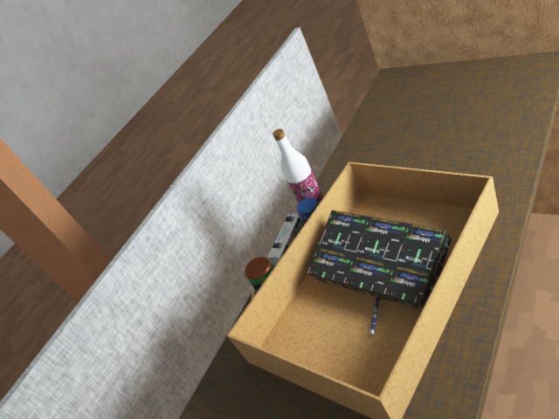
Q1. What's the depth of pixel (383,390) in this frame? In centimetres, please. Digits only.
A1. 97

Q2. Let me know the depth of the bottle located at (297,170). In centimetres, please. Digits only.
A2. 144

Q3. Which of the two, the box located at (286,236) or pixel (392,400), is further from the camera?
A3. box located at (286,236)

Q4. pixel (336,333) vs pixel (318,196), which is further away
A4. pixel (318,196)

